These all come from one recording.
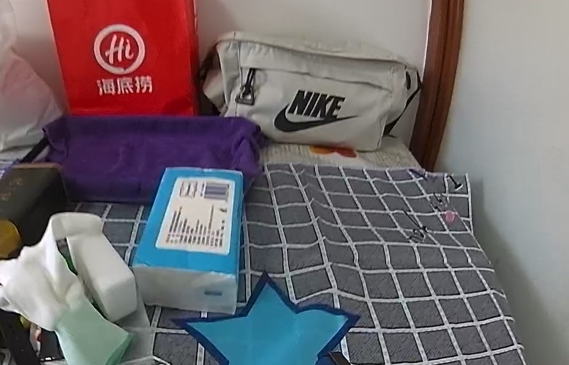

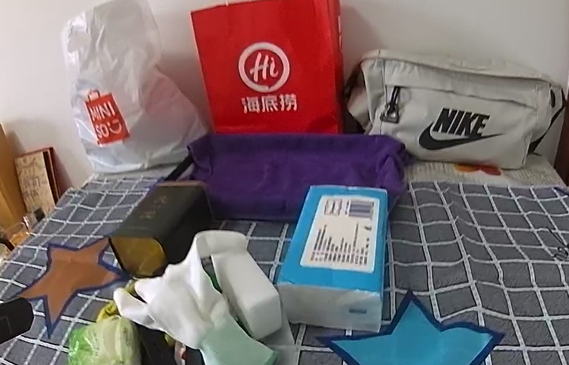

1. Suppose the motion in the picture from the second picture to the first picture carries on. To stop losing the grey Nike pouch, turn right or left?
left
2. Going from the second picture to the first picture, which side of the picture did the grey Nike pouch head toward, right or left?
left
